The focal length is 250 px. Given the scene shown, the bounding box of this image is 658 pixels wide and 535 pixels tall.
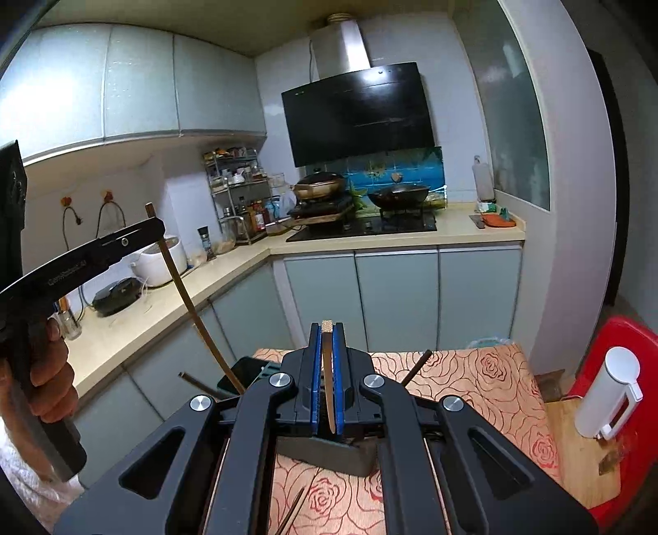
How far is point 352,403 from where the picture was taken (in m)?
0.07

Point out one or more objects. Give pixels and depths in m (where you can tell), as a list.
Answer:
- white dispenser (609, 395)
- rose-patterned cloth (485, 383): 0.381 m
- red stool (629, 342)

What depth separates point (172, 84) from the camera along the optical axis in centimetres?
81.4

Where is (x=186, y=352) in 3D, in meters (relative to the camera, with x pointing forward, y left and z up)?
(0.766, 0.497, -0.294)

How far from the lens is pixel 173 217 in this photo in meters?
1.14

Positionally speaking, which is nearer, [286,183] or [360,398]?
[360,398]

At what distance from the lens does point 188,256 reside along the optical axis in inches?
47.32

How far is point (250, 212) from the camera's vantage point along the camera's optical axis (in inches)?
58.32

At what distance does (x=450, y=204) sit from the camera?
135.9cm

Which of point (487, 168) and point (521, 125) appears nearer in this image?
point (521, 125)

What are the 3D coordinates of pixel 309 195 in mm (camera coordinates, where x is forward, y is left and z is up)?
(1261, 90, 383)

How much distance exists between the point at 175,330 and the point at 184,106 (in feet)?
3.44

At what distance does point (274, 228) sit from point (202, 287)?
0.71 m

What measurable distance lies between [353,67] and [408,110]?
0.42 m

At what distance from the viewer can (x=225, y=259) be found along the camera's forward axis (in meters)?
1.19

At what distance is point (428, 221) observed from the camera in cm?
115.4

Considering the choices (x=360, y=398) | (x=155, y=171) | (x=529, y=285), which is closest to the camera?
(x=360, y=398)

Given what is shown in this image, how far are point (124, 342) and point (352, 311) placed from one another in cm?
100.0
